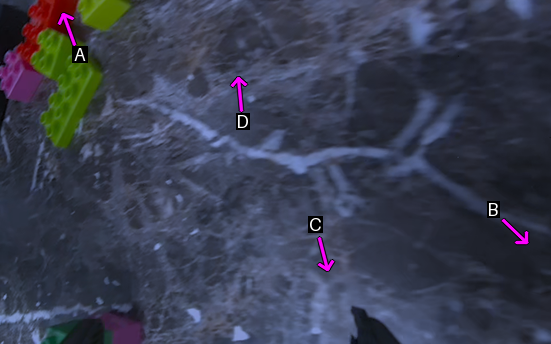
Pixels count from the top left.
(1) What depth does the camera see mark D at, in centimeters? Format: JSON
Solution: {"result_cm": 19.6}
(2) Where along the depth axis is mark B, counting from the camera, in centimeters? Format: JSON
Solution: {"result_cm": 13.5}
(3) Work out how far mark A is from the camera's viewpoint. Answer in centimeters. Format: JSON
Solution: {"result_cm": 28.1}
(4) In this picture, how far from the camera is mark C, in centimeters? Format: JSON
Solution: {"result_cm": 16.7}
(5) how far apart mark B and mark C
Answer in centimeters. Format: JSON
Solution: {"result_cm": 6.7}
